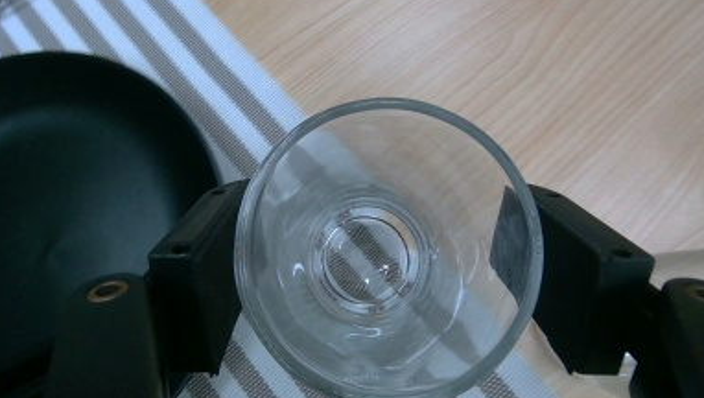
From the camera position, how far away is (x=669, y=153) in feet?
0.696

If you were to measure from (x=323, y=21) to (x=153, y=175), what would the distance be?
0.131 meters

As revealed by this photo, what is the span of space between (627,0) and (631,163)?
0.096m

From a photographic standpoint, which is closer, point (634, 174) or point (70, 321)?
point (70, 321)

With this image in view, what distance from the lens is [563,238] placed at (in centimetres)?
8.1

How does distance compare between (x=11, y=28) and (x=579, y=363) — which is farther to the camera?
(x=11, y=28)

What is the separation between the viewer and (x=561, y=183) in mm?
212

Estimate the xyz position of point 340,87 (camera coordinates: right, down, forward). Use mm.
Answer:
(-7, -63, 227)

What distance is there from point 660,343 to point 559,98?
18.4cm

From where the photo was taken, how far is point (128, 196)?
0.707 feet

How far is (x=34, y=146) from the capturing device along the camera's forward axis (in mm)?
221

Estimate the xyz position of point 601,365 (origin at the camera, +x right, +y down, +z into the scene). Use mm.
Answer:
(48, 32, 78)

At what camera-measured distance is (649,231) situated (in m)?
0.206

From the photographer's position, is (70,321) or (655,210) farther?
(655,210)

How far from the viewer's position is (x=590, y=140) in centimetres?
21.5

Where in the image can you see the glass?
(386, 251)

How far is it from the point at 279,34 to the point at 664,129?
0.219 meters

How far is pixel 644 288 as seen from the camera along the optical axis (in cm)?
7.1
